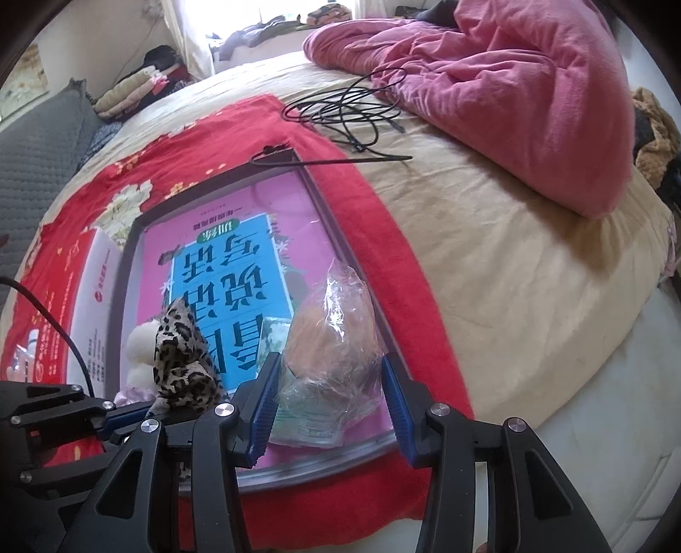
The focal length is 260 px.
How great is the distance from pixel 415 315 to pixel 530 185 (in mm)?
244

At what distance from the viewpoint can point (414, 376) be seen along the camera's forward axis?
0.16 metres

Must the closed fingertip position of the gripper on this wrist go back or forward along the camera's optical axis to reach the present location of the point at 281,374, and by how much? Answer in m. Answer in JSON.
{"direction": "back", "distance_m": 0.023}

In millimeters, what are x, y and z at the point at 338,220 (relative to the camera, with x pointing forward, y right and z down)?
(221, 3, -61)

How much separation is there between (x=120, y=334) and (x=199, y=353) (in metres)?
0.14

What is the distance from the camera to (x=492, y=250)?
21.0 centimetres

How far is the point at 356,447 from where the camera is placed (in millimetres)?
137

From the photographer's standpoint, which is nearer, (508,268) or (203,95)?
(508,268)

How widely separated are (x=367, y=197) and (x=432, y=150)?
16.4 cm

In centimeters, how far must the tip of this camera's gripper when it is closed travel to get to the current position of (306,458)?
6.9

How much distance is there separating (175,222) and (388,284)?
0.26 metres

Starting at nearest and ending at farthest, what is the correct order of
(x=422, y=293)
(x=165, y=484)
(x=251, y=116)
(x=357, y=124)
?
(x=165, y=484) < (x=422, y=293) < (x=357, y=124) < (x=251, y=116)

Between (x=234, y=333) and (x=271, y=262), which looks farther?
(x=271, y=262)

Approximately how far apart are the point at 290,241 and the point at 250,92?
2.364 feet

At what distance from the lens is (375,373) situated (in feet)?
0.36

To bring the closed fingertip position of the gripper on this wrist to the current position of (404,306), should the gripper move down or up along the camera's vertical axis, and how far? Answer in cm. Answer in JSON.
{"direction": "up", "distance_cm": 2.6}

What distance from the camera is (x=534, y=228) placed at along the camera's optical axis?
0.22 meters

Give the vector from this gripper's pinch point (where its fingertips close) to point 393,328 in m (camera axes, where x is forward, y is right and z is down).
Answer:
(0.044, 0.038, -0.012)

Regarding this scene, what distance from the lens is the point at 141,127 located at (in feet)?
2.39

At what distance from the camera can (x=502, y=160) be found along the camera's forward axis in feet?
0.82

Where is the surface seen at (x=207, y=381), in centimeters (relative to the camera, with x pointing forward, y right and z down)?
(12.4, -6.9, 4.9)

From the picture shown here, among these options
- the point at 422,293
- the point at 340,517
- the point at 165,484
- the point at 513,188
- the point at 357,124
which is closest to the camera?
the point at 165,484

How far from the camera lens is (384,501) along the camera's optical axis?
126 millimetres

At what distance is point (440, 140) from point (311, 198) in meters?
0.23

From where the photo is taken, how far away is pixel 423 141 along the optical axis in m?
0.32

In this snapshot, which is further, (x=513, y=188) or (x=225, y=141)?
(x=225, y=141)

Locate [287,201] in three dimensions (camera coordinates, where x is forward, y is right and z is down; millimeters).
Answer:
(262, -50, -94)
